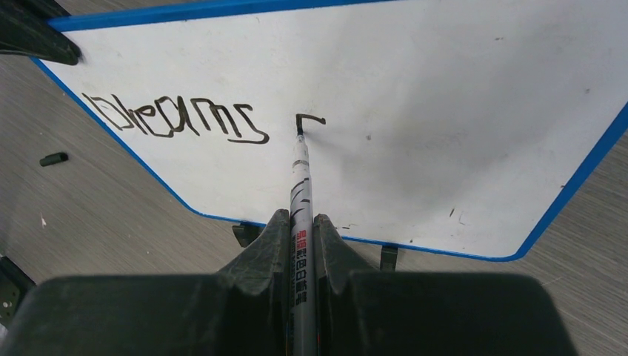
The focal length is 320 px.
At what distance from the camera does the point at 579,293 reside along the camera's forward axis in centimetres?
24.9

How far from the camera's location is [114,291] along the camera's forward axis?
0.109 ft

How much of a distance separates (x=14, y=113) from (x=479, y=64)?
602mm

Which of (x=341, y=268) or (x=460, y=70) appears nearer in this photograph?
(x=341, y=268)

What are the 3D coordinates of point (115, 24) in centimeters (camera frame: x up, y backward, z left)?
(7.3, -14.8, 9.1)

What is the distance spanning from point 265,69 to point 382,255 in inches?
7.76

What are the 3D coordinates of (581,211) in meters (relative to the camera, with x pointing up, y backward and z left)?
(-0.022, -0.243, -0.209)

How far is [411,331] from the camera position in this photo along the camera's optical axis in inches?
1.22

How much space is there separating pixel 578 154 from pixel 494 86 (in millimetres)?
51

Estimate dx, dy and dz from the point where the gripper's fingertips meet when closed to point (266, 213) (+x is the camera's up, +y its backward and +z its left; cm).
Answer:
(-0.9, -13.3, 3.5)

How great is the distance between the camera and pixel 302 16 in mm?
117

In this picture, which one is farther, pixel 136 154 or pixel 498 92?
pixel 136 154

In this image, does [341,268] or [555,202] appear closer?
[341,268]

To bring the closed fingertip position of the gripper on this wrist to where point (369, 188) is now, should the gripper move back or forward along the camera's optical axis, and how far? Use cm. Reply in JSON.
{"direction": "forward", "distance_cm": 5.1}

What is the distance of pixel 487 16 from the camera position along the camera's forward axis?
0.10 m

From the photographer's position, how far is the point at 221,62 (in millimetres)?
148

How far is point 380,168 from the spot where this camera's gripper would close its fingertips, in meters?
0.06

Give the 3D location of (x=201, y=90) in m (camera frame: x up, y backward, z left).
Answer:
(0.048, -0.168, 0.057)

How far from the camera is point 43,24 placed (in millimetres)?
158

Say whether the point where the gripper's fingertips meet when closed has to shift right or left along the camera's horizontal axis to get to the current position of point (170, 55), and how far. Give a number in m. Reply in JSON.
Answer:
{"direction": "left", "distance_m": 0.064}

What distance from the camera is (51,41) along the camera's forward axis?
6.37 inches

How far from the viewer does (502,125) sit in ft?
0.43

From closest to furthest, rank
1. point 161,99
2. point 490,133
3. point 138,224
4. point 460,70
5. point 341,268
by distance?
point 341,268 → point 460,70 → point 490,133 → point 161,99 → point 138,224

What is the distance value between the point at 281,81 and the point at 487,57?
8.3cm

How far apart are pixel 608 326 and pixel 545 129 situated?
22.5 cm

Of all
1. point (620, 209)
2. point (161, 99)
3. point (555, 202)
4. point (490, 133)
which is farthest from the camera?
point (620, 209)

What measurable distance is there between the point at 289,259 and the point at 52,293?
0.262ft
